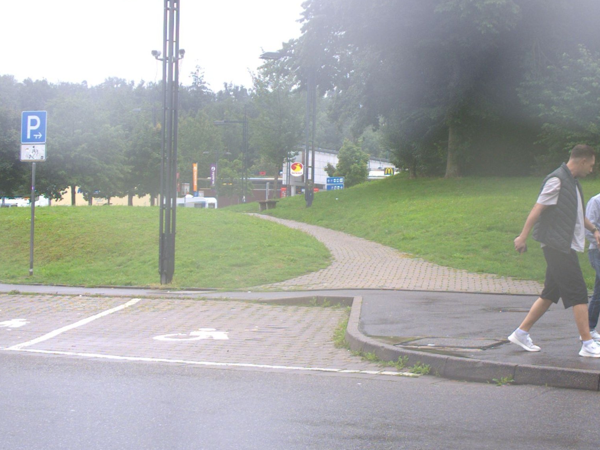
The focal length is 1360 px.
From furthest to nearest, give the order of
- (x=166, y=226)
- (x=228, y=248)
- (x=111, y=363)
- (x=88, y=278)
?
(x=166, y=226), (x=228, y=248), (x=88, y=278), (x=111, y=363)

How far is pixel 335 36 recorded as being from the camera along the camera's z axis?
44.3 metres

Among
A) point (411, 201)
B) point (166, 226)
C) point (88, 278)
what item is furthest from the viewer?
point (411, 201)

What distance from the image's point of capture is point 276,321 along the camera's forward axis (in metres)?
17.3

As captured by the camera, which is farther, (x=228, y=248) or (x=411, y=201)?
(x=411, y=201)

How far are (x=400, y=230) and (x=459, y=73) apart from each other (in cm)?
1700

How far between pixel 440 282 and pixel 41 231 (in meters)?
11.2

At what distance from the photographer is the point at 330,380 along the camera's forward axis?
12.1 metres

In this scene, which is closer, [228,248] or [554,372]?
[554,372]

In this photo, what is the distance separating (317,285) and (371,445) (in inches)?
545

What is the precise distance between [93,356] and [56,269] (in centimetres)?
1259

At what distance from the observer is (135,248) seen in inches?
1079

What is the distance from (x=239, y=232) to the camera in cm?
2785

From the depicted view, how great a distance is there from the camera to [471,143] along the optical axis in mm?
46207

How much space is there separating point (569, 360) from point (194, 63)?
12584 millimetres

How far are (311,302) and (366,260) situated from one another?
6.64 metres

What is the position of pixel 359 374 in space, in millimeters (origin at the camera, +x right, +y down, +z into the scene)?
(530, 1334, 12244)

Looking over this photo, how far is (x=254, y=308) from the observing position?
19174 millimetres

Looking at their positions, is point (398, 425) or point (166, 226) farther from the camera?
point (166, 226)

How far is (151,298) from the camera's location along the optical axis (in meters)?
20.7

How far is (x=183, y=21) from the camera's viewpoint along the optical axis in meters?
23.1

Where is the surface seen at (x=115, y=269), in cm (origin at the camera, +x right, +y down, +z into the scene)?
(-353, 85, 2587)

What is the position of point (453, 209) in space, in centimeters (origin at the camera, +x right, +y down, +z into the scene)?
(388, -39, 3431)
